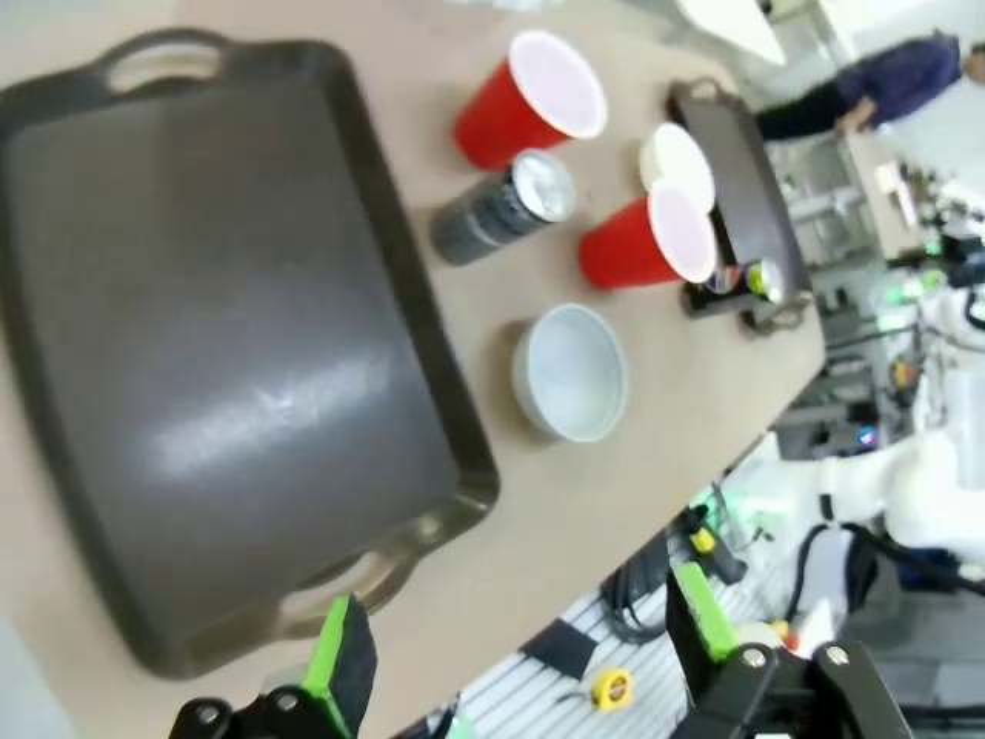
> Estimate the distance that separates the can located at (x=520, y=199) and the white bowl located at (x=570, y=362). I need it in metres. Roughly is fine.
I'd say 0.19 metres.
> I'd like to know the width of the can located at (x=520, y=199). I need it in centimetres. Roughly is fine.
Around 5 centimetres, I'd say.
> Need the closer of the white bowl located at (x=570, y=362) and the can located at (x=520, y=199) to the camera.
The can.
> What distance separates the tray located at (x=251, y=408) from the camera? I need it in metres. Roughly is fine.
About 0.33 metres.
